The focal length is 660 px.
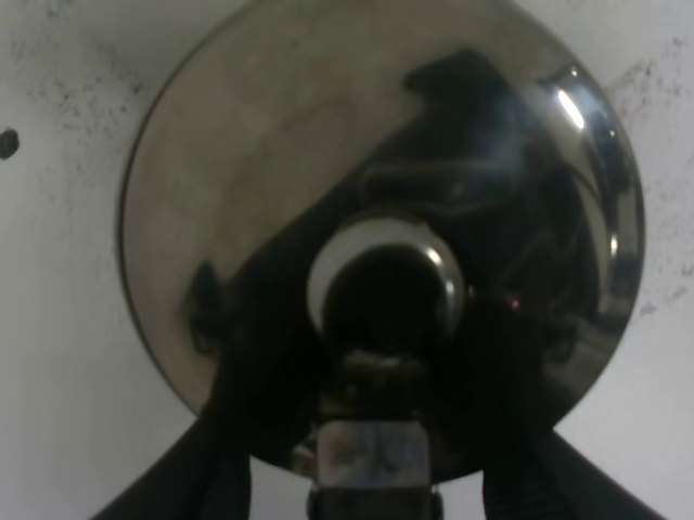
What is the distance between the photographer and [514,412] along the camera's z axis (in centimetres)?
10.8

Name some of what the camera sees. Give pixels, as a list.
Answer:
- loop handle (386,287)
- stainless steel teapot (326,163)

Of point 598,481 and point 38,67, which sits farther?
point 38,67

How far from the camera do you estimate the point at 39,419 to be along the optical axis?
0.226 metres

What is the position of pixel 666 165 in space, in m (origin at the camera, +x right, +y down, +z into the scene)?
(0.091, -0.028, 0.192)

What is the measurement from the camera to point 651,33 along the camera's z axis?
185 mm

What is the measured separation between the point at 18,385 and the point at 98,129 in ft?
0.301

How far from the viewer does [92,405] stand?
22.4 cm

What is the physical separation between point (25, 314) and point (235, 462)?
0.465 ft

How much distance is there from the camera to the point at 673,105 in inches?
7.41

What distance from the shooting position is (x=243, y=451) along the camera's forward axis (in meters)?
0.108

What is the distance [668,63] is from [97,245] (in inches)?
7.04

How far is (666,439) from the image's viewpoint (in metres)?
0.211

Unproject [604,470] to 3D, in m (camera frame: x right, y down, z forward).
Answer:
(0.082, 0.068, 0.216)

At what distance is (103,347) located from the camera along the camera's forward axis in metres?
0.218

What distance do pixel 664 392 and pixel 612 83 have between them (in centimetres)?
9.6

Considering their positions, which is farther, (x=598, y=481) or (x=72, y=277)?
(x=72, y=277)
